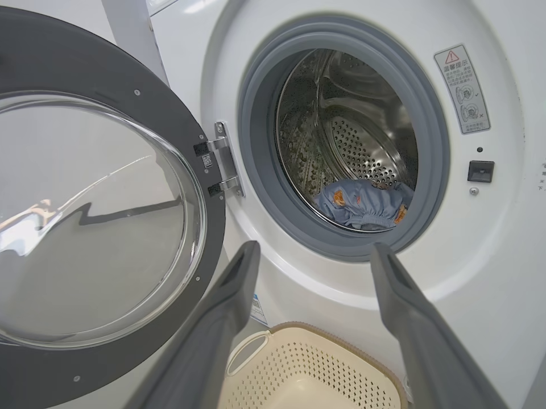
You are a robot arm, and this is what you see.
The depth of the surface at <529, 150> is 20.1 centimetres.
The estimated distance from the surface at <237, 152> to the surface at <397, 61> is 29.1 centimetres.
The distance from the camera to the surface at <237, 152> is 48.0 centimetres.
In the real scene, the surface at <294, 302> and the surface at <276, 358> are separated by 11.2 centimetres, point to point.
